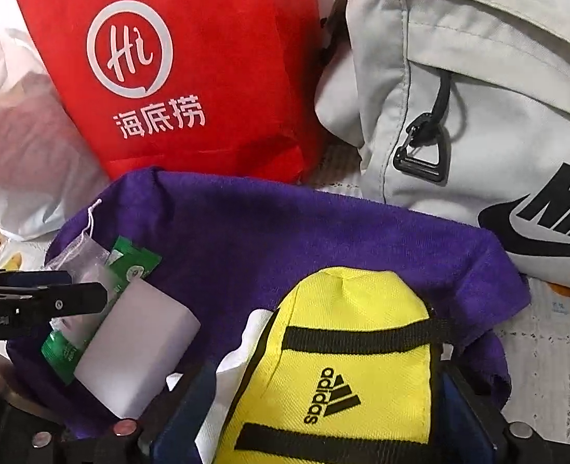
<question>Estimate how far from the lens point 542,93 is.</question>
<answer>From where the picture was taken, point 542,93 is about 11.1 centimeters away.</answer>
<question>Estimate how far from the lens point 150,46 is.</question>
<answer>From where the picture was taken, point 150,46 is about 18.6 centimeters away.</answer>
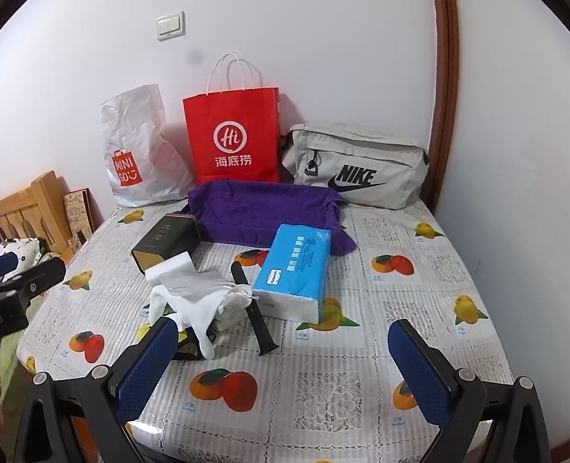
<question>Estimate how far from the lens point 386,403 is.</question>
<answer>From where the picture was taken, point 386,403 is about 22.0 centimeters away.</answer>
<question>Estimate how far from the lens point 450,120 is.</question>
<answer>From where the picture was taken, point 450,120 is about 57.6 centimeters away.</answer>
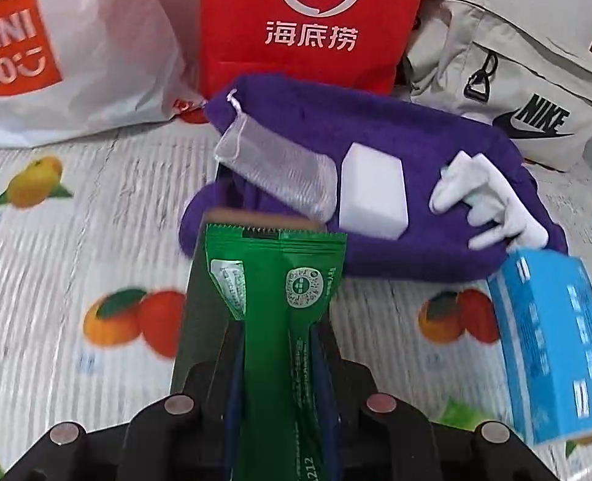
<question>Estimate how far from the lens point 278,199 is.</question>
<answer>From where the picture was taken, point 278,199 is about 29.0 centimeters away.</answer>
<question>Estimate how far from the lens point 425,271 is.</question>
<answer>From where the picture was taken, point 425,271 is about 28.9 centimeters away.</answer>
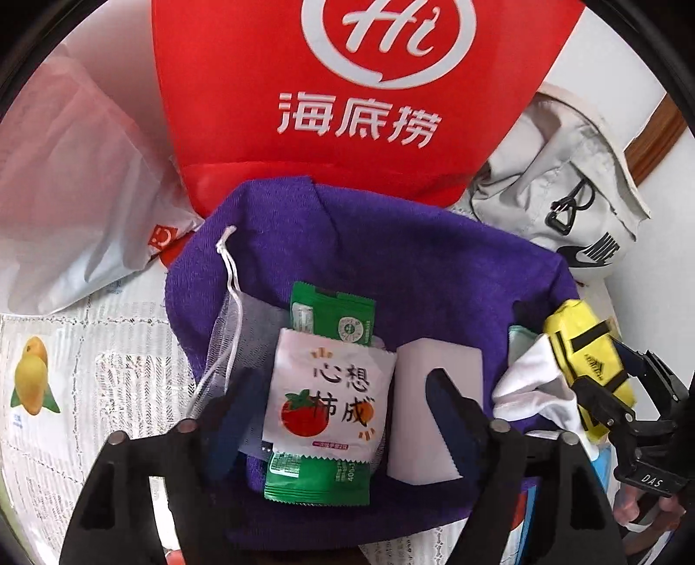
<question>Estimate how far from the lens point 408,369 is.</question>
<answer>From where the picture was taken, point 408,369 is about 13.9 centimeters away.</answer>
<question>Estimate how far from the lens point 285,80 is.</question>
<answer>From where the picture was taken, point 285,80 is about 9.5 centimeters away.</answer>
